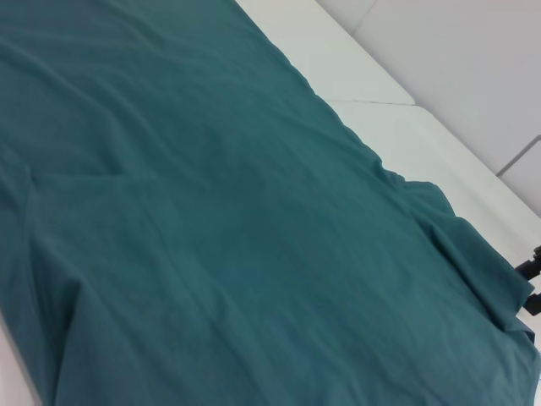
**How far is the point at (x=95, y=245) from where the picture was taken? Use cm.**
30.3 cm.

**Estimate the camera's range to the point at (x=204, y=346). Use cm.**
Its depth is about 29.3 cm.

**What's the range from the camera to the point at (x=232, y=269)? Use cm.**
The point at (x=232, y=269) sits about 35.1 cm away.

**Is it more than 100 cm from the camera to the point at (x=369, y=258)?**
no

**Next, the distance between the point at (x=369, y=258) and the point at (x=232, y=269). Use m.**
Just about 0.153 m.

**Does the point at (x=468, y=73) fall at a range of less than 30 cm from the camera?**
no

